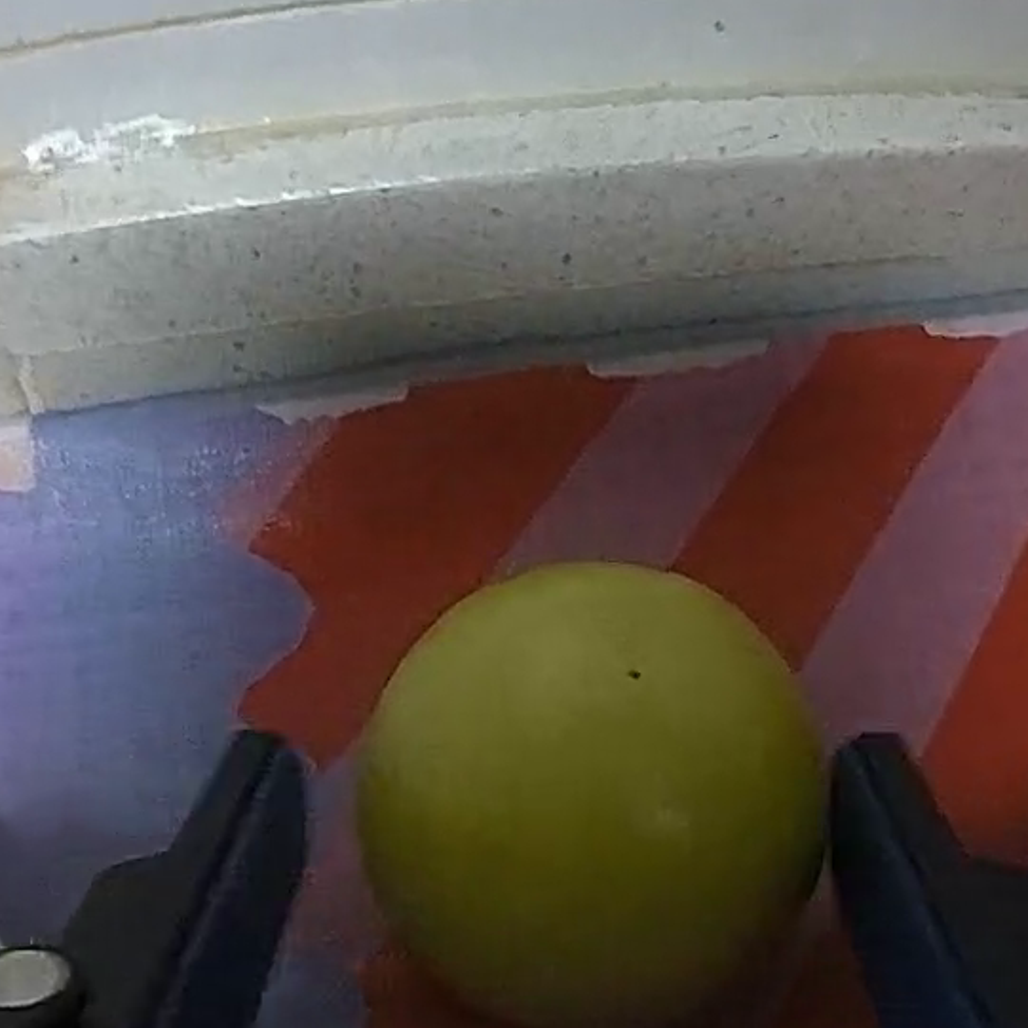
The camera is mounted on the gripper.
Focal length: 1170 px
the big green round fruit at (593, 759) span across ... 1.8 inches
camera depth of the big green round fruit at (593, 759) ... 3.8 inches
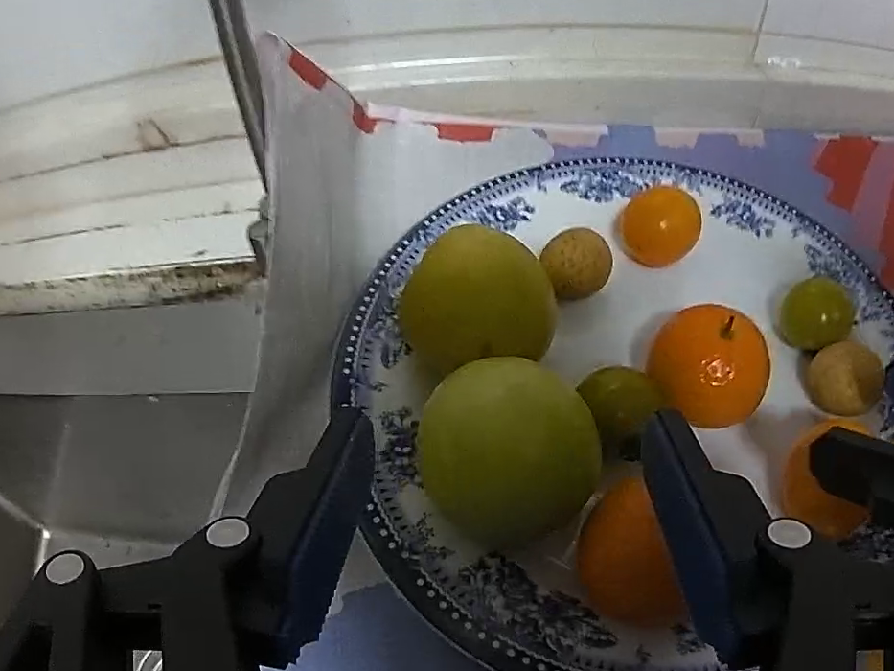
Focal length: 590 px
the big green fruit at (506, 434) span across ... 1.8 inches
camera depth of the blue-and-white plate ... 5.4 inches
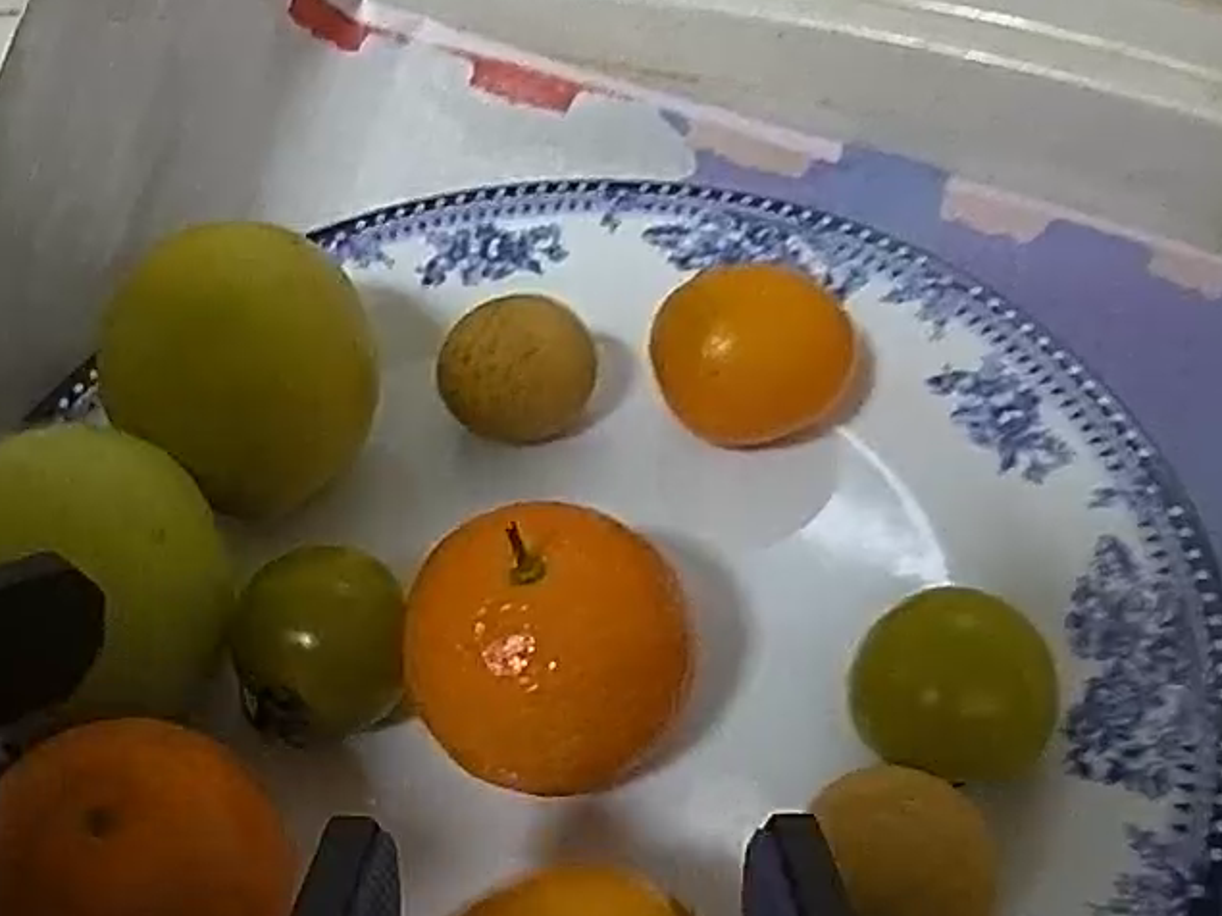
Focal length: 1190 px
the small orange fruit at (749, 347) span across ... 1.3 inches
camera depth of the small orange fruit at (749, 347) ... 7.5 inches
